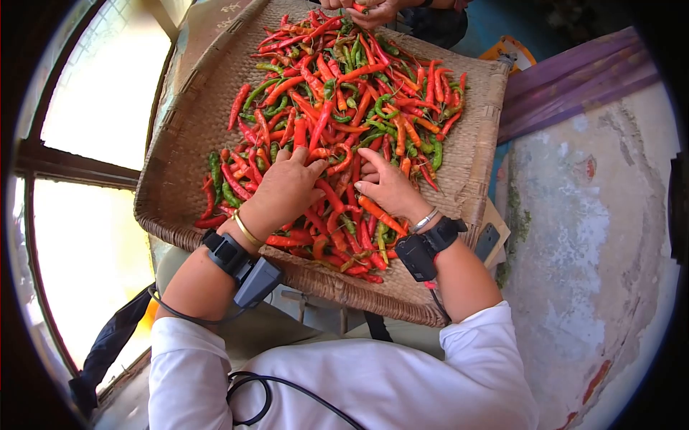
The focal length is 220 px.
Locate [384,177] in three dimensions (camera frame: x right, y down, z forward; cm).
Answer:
(5.0, -4.4, 31.0)

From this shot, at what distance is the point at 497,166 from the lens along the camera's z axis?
66.5 centimetres

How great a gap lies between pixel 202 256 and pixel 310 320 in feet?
1.87

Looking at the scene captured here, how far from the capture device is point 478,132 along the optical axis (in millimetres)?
377

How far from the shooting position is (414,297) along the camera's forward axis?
36.9 cm

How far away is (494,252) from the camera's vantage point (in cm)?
63.2

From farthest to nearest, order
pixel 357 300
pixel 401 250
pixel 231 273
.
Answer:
pixel 357 300
pixel 401 250
pixel 231 273

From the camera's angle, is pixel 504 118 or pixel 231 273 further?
pixel 504 118

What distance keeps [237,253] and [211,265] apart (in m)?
0.04

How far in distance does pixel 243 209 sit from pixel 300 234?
0.433 feet

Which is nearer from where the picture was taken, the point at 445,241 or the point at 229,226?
the point at 229,226

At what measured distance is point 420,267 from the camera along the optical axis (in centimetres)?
27.1

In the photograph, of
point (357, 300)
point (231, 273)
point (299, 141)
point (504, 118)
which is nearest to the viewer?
point (231, 273)

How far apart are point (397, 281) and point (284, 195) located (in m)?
0.27

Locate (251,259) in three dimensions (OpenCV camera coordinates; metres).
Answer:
(-0.116, 0.060, 0.239)

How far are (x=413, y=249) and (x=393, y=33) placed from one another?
472 mm

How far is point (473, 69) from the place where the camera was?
39.7cm

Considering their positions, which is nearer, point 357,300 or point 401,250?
point 401,250

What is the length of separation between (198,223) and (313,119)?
0.27 m

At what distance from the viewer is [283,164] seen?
28.5 centimetres

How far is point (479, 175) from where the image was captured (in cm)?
35.2

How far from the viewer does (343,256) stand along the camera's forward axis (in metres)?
0.38

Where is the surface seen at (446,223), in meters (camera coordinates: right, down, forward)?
(0.130, 0.020, 0.278)
